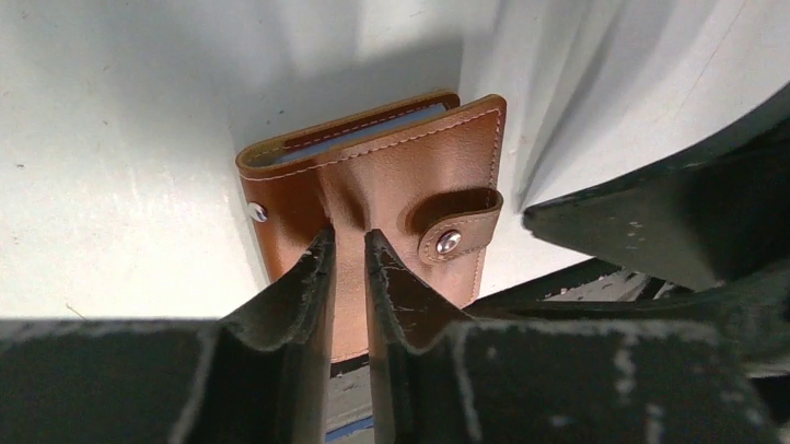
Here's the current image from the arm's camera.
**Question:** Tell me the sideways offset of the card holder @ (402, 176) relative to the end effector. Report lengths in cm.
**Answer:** right: 1.6 cm

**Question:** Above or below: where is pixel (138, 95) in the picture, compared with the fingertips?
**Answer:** above

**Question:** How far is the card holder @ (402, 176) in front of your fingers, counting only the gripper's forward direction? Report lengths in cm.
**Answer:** 1.5 cm

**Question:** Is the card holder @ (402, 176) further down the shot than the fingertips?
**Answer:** no

